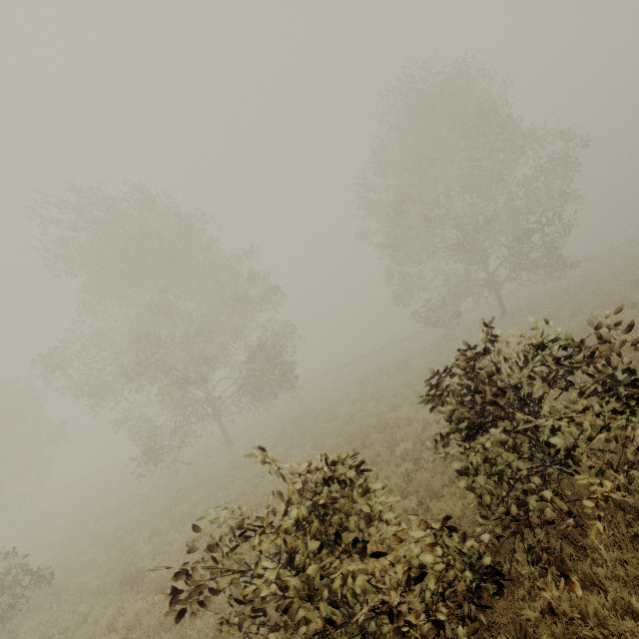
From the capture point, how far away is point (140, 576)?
8820mm

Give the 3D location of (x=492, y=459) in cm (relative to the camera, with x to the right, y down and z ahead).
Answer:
(198, 160, 365)

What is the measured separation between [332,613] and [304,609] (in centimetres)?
37

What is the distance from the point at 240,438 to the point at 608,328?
2078 centimetres

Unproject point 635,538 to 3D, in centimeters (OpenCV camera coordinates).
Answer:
(410, 284, 414)

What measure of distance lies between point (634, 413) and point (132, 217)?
21075 mm

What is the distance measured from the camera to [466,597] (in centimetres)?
306

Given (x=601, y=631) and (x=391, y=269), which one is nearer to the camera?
(x=601, y=631)

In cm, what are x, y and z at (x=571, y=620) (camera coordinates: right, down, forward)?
(282, 336, 357)

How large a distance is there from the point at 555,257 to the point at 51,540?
34524 millimetres

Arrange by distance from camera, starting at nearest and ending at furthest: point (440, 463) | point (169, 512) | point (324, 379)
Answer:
point (440, 463), point (169, 512), point (324, 379)

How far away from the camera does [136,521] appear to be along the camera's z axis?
39.3 ft

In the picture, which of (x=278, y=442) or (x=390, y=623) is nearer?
(x=390, y=623)

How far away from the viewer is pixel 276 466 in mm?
3229

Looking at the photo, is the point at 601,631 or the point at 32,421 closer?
the point at 601,631

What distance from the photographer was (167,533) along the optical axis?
10.9 metres

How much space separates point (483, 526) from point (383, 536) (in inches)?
130

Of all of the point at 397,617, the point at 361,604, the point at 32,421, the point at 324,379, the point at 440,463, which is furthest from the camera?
the point at 324,379

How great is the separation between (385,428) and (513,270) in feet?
65.6

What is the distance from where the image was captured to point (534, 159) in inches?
811

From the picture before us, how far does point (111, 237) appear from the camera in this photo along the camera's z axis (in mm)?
18672
